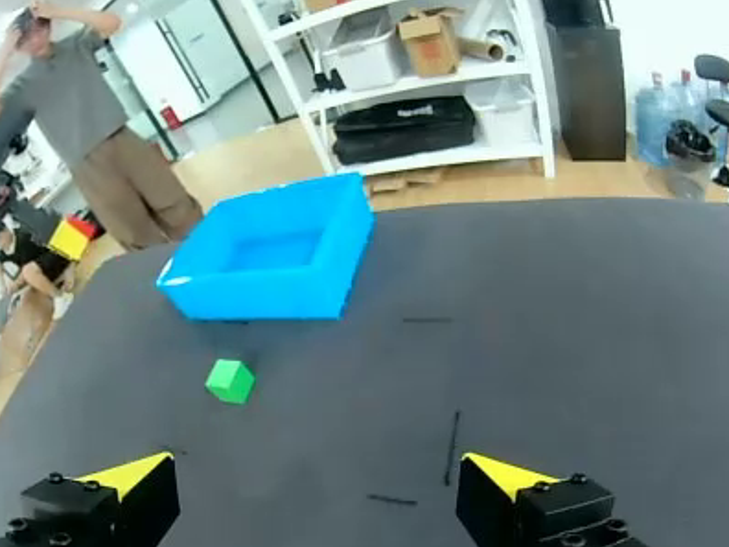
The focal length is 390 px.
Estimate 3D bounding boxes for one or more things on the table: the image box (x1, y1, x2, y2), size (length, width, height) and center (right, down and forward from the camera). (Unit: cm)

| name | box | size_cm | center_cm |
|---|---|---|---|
| green cube | [206, 359, 254, 403] | [3.5, 3.4, 2.7] | [-12.3, 10.4, 34.2] |

